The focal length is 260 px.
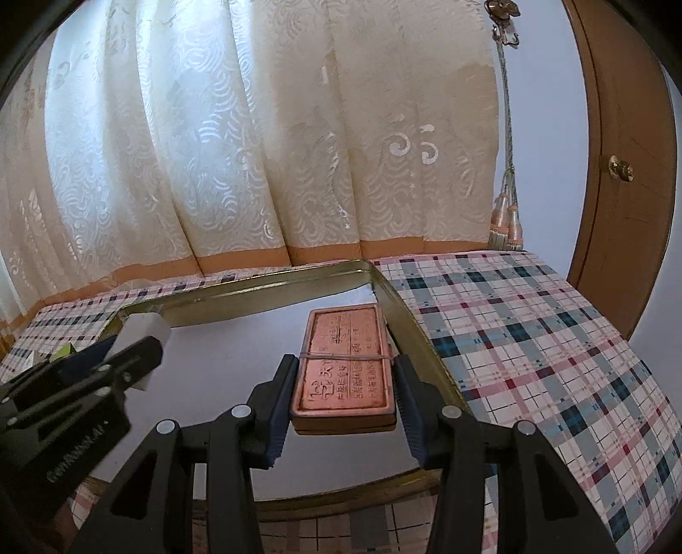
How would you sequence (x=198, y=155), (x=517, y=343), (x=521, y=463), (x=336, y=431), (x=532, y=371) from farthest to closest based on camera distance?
(x=198, y=155) > (x=517, y=343) > (x=532, y=371) > (x=336, y=431) > (x=521, y=463)

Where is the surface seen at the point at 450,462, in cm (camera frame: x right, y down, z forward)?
(2.8, 4.5, 5.5)

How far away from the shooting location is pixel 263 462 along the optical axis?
0.208 ft

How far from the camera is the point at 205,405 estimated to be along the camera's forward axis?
170 millimetres

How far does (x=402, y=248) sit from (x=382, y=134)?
160 millimetres

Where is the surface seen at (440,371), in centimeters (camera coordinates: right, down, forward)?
(5.4, 4.3, 13.5)

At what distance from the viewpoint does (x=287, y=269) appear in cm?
35.8

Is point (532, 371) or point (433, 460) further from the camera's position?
point (532, 371)

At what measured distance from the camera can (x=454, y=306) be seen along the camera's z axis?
26.4cm

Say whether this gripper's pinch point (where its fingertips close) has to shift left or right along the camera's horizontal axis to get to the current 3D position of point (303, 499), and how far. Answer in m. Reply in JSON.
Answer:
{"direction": "left", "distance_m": 0.017}

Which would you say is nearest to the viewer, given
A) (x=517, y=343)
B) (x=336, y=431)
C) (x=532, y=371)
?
(x=336, y=431)

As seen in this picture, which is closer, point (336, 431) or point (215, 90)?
point (336, 431)

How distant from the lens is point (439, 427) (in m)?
0.071

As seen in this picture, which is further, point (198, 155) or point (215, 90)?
point (198, 155)

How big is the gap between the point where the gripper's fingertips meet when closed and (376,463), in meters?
0.068

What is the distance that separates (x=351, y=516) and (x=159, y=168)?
426 millimetres

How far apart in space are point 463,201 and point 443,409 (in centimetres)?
32.5

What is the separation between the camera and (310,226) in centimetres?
34.1

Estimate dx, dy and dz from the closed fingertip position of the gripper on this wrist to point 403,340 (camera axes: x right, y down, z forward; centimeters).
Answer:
(4.5, 0.0, 7.0)

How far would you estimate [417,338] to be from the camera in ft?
0.545

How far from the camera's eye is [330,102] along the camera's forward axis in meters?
0.242

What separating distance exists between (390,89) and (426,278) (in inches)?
9.29

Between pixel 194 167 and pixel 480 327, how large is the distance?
0.384 meters

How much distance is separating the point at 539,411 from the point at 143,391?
13.13 inches

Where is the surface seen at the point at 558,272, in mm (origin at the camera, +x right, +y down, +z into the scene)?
(513, -52, 470)

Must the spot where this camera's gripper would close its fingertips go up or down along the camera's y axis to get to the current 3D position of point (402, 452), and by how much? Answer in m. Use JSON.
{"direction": "down", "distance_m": 0.061}

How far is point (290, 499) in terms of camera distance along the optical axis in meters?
0.080
